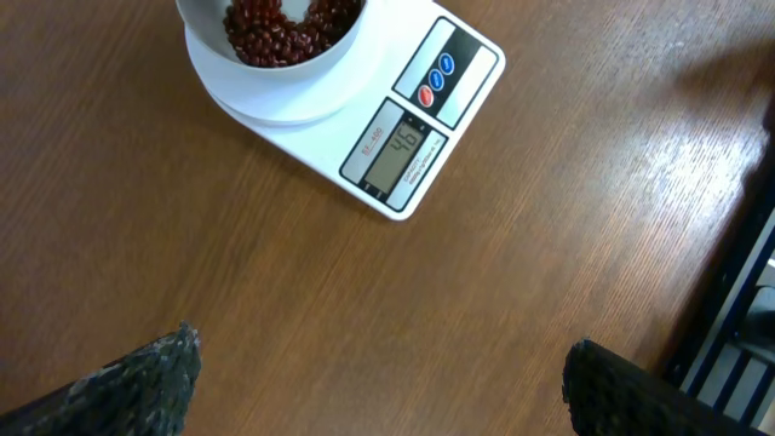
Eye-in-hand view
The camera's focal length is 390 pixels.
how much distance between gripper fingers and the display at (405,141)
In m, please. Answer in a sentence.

The display at (405,141) is located 0.216 meters from the end effector's fingertips.

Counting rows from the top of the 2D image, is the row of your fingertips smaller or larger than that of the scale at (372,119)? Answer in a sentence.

The row number is larger for the fingertips.

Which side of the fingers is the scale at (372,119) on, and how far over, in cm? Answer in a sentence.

The left-right offset of the scale at (372,119) with respect to the end effector is 1.1 centimeters to the left.

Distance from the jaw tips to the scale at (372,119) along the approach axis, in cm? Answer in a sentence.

Along the gripper's pointing direction, the scale at (372,119) lies ahead of the fingertips by 22.1 centimeters.

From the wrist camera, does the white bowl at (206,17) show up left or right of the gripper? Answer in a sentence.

For alignment with the white bowl at (206,17), the direction of travel is left.

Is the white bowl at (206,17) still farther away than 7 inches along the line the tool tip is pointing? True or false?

true

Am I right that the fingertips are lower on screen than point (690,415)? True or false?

False.

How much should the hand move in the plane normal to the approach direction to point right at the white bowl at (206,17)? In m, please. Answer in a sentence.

In the tool frame, pointing the fingers straight at the white bowl at (206,17) calls for a shift of 0.119 meters to the left and 0.078 meters up.

